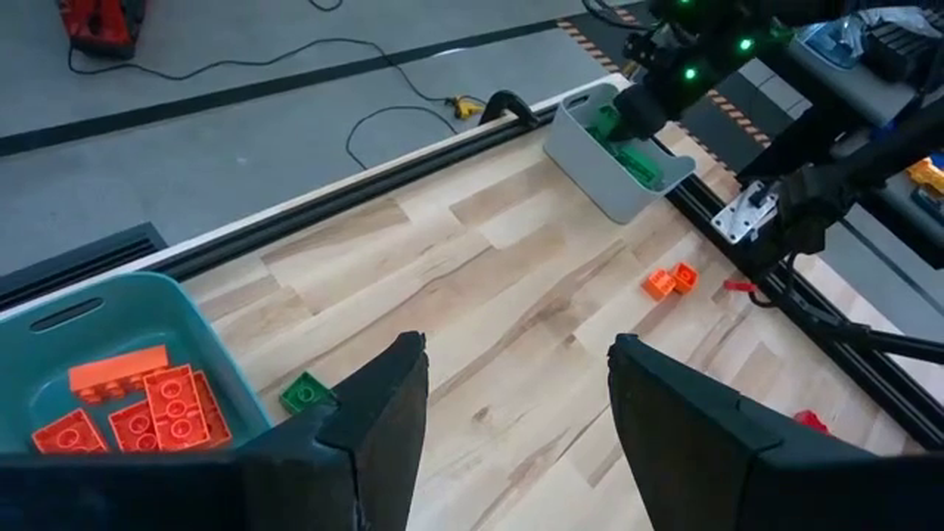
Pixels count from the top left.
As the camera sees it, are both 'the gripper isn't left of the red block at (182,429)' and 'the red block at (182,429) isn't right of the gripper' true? Yes.
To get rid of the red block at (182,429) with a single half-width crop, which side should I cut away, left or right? Left.
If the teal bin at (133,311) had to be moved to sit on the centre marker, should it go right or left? Right.
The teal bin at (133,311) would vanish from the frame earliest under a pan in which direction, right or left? Right.
